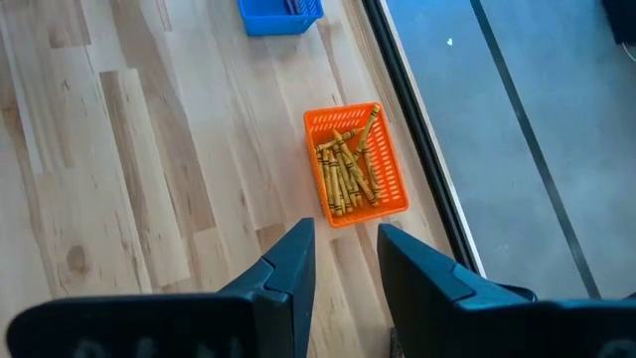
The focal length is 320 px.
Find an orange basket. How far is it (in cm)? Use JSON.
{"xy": [345, 118], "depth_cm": 44.7}
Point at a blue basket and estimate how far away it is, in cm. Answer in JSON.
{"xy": [268, 19], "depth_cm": 43.7}
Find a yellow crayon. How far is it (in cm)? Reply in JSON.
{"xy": [332, 159], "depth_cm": 45.5}
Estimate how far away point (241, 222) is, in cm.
41.7
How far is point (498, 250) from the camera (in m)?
1.572
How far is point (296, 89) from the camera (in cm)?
47.6
